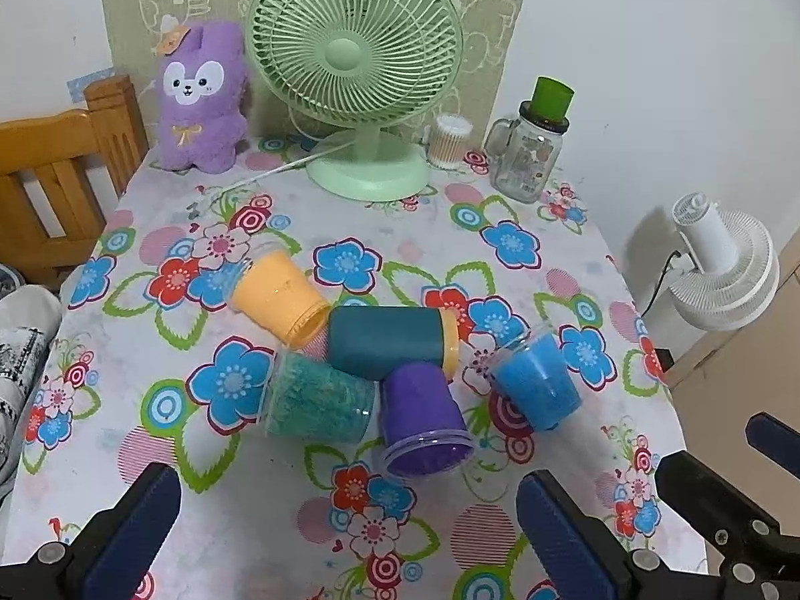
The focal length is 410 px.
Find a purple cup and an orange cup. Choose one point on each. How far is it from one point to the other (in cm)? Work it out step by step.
Purple cup: at (426, 436), depth ≈ 26.9 cm
Orange cup: at (273, 291), depth ≈ 34.6 cm
Difference across the image ≈ 15.9 cm
Depth difference = 34.6 - 26.9 = 7.7 cm
Total distance = √(difference across the image² + depth difference²) = √(15.9² + 7.7²) = 17.7 cm
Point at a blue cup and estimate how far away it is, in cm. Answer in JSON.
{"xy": [529, 369], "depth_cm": 32.4}
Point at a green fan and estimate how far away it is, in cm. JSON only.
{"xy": [355, 38], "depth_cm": 29.2}
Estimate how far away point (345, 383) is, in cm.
30.7
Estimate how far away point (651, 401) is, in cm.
37.5
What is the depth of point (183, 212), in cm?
48.2
